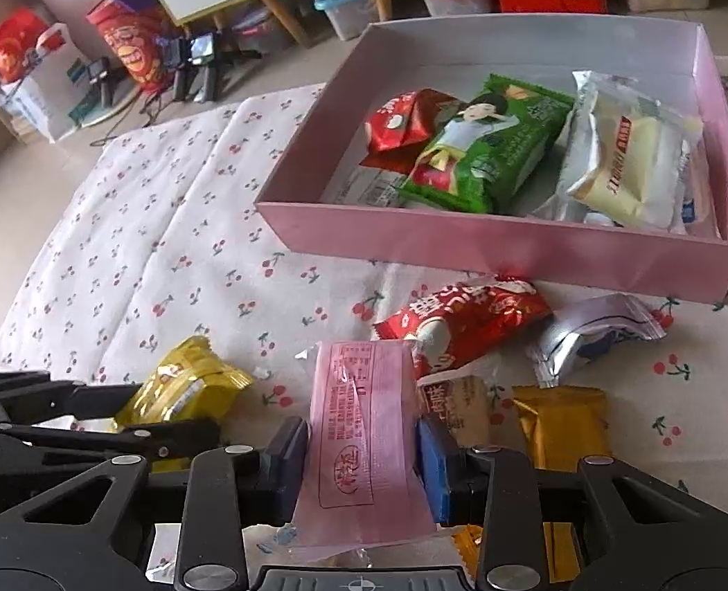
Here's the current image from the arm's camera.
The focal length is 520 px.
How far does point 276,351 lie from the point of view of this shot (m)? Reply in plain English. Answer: The distance between the lens and point 276,351 is 0.277 metres.
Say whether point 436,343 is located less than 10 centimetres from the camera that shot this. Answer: No
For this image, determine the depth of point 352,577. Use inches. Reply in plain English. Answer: From where the picture was taken, point 352,577 is about 2.3 inches away.
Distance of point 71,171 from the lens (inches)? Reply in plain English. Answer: The z-distance from the camera to point 71,171 is 55.6 inches.
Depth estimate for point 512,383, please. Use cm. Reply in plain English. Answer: The distance between the lens and point 512,383 is 21.9 centimetres.
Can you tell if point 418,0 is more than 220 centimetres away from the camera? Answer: No
